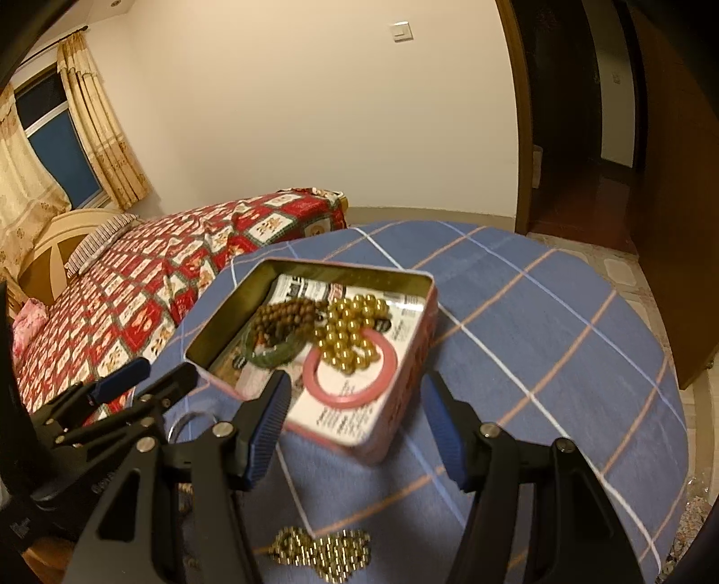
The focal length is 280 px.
camera to point [156, 331] distance pls
Answer in inches.

13.7

Report the depth value at point [284, 89]. Answer in inches.

43.9

What is the Euclidean distance between point [462, 412] and point [119, 314] (inches)?

24.9

depth from camera for point [340, 442]
Answer in inches.

5.5

i need the depth for point [447, 233]
Answer in inches.

12.3

